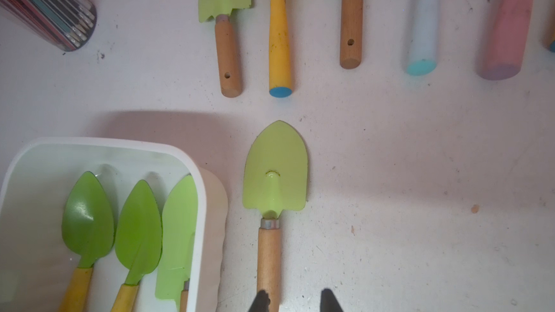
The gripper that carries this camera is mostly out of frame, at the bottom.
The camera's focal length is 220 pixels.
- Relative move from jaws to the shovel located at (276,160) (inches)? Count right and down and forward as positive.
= [-0.8, -0.1, 6.0]
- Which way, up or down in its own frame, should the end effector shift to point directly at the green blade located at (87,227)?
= down
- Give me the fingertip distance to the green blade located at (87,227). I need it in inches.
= 12.4
